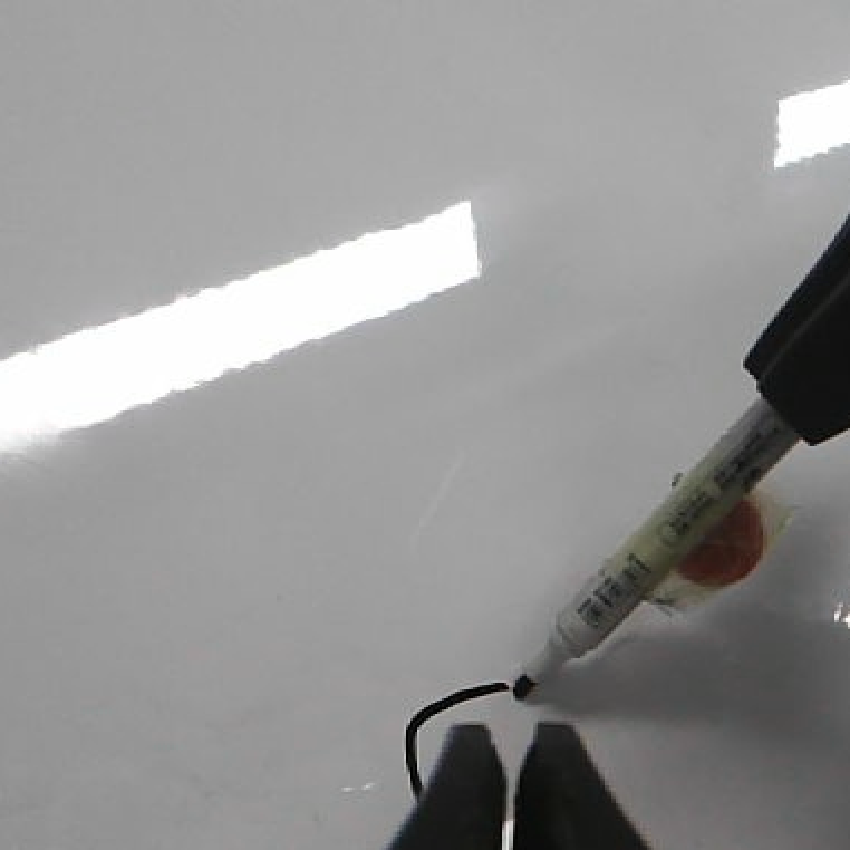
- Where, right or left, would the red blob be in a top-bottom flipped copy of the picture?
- Right.
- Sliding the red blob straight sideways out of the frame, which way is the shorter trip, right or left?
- Right.
